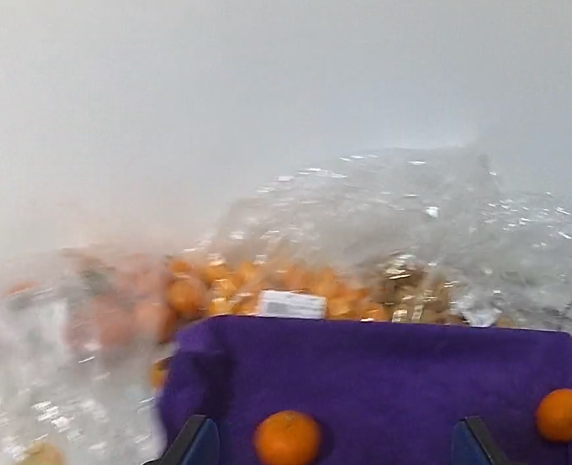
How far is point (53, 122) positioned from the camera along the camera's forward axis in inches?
14.82

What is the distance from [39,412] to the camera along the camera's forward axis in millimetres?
246

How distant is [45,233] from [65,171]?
84mm

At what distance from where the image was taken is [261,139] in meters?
0.403

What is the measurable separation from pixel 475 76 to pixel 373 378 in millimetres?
323

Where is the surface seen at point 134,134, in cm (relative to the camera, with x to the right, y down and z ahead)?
(-15.6, -10.5, 39.2)

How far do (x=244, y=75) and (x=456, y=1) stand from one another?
22.4 cm

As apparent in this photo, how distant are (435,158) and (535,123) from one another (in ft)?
0.450

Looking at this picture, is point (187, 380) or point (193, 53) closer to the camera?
point (187, 380)

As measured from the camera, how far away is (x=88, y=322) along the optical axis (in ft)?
0.964

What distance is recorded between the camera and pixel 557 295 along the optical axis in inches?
15.09

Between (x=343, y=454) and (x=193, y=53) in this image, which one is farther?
(x=193, y=53)

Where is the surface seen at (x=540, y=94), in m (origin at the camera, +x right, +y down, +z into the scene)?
(0.279, -0.174, 0.381)

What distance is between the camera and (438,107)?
1.286ft

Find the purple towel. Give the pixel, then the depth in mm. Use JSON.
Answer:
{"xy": [408, 387], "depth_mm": 297}

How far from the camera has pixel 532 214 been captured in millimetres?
363

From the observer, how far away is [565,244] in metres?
0.373

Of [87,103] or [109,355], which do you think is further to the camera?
[87,103]
